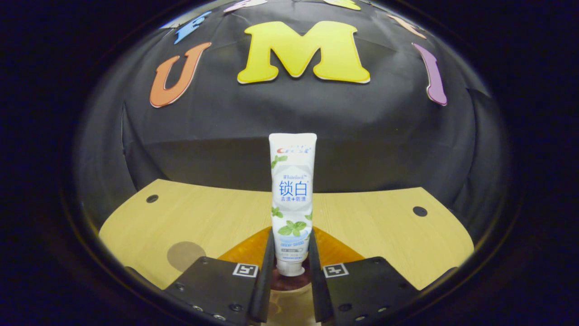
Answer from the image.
- How far away from the viewer does the spot at pixel column 344, row 96 sit? Measure in inches. Format: JSON
- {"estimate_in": 11.8}
- How far away from the viewer does the spot at pixel column 236, row 127 sit? Measure in inches. Format: JSON
- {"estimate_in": 14.8}
- How far away from the viewer does the spot at pixel column 225, row 146 sit? Measure in inches. Format: JSON
- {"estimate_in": 16.0}
